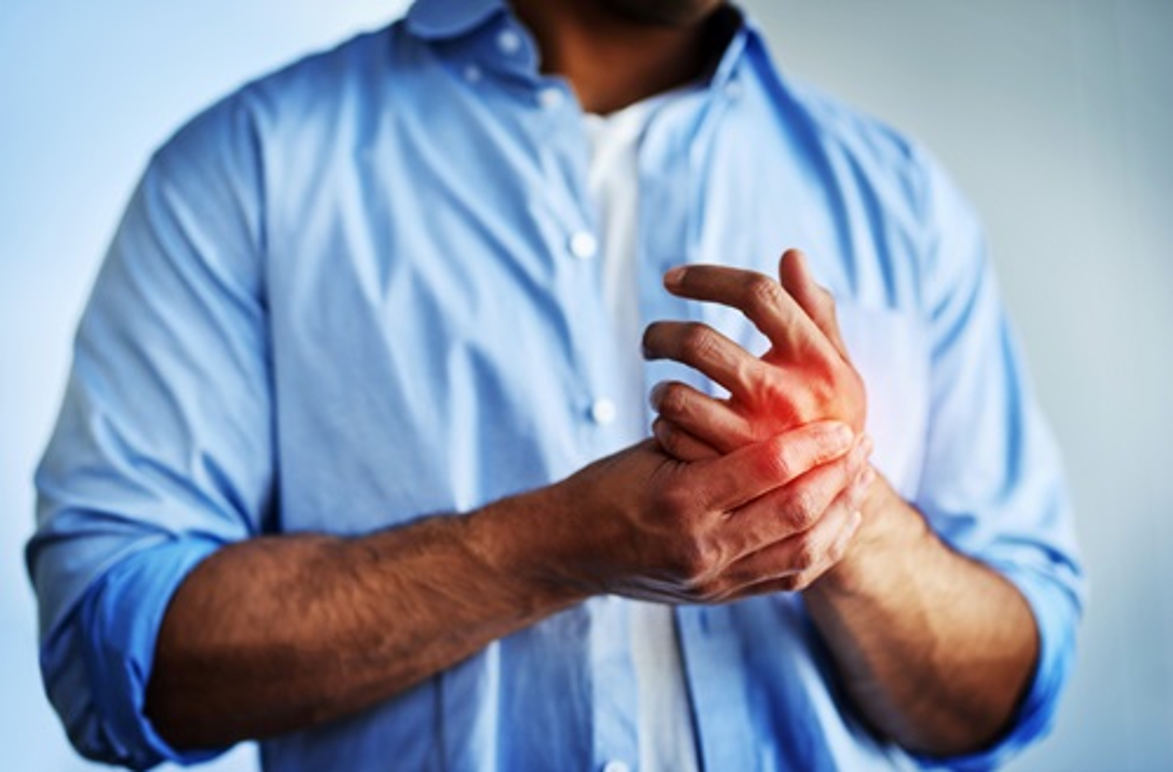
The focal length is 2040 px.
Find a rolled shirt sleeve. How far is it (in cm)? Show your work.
Pixel: (153, 432)
Edge pixels: (87, 756), (224, 104)
Apparent size = sqrt((224 - 87)**2 + (756 - 104)**2) = 666 px
True size ~ 36.2 cm
Depth = focal length * true size / apparent size = 2040 * 36.2 / 666 = 110.9 cm
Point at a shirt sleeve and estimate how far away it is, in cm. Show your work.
Pixel: (995, 456)
Edge pixels: (930, 160), (1042, 733)
Apparent size = sqrt((1042 - 930)**2 + (733 - 160)**2) = 584 px
True size ~ 34.8 cm
Depth = focal length * true size / apparent size = 2040 * 34.8 / 584 = 121.6 cm
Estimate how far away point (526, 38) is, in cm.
120.5
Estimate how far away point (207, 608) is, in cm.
106.1
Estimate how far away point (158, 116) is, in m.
1.472
